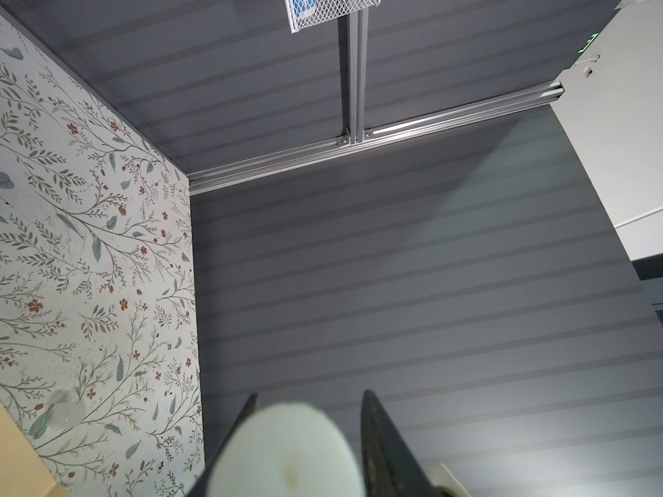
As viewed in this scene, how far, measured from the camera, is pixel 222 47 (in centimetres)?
44.8

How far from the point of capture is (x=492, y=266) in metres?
0.633

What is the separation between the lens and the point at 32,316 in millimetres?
290

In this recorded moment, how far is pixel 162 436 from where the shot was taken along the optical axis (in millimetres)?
449

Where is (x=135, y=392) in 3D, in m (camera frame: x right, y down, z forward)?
(-0.306, 0.209, 0.411)

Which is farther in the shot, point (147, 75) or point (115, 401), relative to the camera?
point (147, 75)

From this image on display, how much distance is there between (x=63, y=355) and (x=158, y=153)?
423 mm

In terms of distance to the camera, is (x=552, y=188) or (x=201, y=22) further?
(x=552, y=188)

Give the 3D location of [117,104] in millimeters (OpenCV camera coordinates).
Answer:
(-405, -255, 497)

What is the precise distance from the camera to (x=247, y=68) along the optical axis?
1.624ft

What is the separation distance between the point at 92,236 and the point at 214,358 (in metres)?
0.367

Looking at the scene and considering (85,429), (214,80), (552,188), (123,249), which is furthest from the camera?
(552,188)

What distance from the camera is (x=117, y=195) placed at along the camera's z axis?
44.8 centimetres

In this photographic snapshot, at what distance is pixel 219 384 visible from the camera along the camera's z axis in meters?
0.618

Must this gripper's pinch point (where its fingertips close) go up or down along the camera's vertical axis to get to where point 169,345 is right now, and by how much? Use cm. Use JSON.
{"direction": "down", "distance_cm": 12.1}

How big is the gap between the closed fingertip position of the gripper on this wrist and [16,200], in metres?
0.420

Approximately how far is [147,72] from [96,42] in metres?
0.072

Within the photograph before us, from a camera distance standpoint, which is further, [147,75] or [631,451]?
[631,451]

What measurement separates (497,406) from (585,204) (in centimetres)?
45.0

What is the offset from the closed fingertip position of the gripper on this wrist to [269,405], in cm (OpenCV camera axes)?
(-12.8, 26.9, 50.5)

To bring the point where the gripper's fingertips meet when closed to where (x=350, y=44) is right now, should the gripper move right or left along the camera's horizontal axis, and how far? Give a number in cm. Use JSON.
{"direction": "right", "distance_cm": 3.8}

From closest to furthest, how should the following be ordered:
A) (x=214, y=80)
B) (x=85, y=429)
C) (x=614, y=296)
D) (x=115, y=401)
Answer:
(x=85, y=429), (x=115, y=401), (x=214, y=80), (x=614, y=296)

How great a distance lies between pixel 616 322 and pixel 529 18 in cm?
56.0

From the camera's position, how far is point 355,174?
2.364 ft

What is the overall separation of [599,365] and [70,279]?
35.31 inches

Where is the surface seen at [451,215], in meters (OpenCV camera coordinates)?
(0.274, -0.070, 0.669)

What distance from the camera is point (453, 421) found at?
56.4 cm
